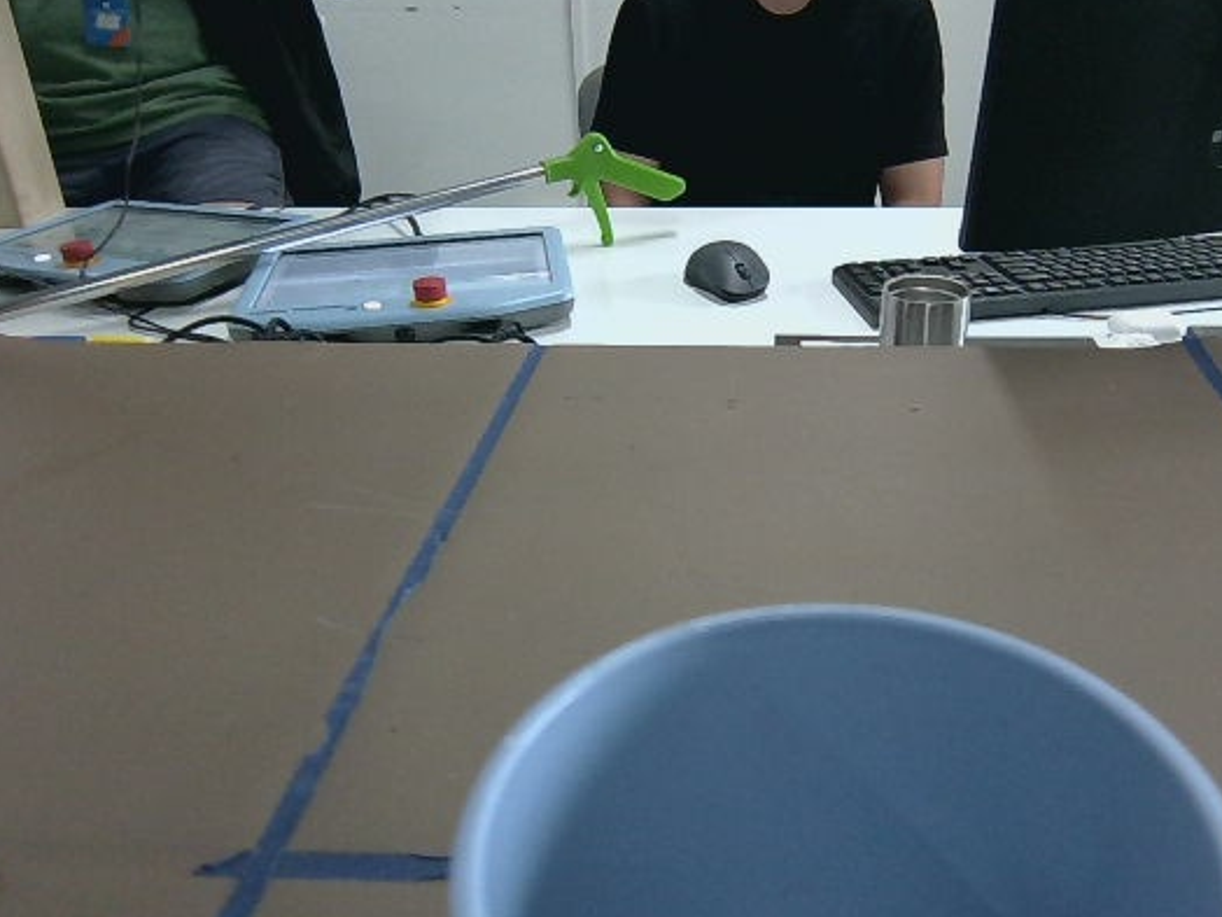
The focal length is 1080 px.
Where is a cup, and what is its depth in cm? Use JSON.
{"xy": [922, 306], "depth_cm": 69.0}
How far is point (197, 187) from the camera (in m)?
1.418
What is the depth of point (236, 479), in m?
0.524
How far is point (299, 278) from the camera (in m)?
1.012
